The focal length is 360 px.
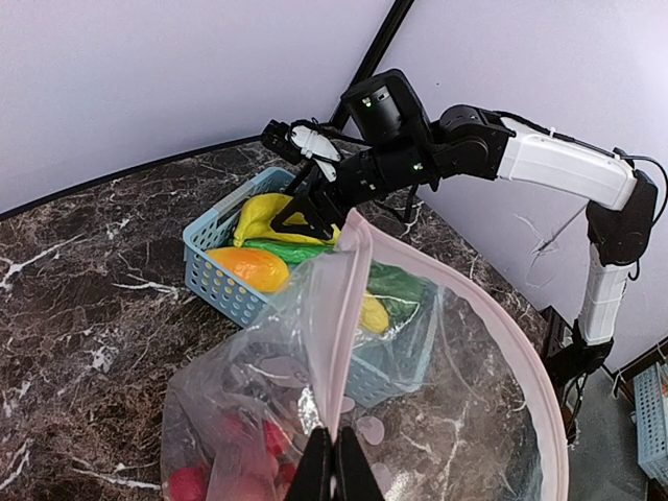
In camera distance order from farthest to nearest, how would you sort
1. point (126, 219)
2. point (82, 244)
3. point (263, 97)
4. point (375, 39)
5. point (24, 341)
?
1. point (375, 39)
2. point (263, 97)
3. point (126, 219)
4. point (82, 244)
5. point (24, 341)

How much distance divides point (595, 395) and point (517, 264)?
1.225ft

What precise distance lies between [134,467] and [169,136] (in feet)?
1.602

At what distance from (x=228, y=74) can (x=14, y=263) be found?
1.421 ft

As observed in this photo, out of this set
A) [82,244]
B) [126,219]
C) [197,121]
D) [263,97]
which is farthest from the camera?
[263,97]

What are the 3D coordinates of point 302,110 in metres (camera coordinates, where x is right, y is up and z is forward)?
(-0.052, 0.325, 0.777)

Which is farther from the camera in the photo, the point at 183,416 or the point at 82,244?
the point at 82,244

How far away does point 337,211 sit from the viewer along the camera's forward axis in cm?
39.7

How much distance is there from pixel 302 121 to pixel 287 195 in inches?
4.62

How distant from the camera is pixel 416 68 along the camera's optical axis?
752 millimetres

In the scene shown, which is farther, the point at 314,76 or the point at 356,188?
the point at 314,76

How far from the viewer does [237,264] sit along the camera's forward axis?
391mm

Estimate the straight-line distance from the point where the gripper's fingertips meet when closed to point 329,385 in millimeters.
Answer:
18

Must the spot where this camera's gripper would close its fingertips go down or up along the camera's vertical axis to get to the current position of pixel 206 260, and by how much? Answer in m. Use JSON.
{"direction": "up", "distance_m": 0.045}

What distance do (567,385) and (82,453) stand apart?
777 millimetres

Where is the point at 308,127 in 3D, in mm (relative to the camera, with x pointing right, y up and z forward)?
(-19, 142, 394)

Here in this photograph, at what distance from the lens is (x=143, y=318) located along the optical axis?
1.174ft

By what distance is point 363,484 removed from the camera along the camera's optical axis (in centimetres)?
6.3

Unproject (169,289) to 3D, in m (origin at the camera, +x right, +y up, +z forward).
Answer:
(-0.184, -0.044, 0.395)

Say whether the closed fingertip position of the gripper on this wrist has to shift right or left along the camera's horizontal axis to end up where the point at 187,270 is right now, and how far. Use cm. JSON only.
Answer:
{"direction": "left", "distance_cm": 15.7}

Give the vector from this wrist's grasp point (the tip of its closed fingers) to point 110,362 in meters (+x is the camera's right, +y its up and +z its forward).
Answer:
(-0.222, -0.059, 0.217)

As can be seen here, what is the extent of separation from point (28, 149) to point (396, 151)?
0.459 meters

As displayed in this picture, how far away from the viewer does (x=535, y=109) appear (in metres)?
0.625

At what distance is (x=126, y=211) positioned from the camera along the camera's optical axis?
438mm

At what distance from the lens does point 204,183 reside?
53.8 centimetres

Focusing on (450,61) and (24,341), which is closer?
(24,341)

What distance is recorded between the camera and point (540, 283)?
2.488ft
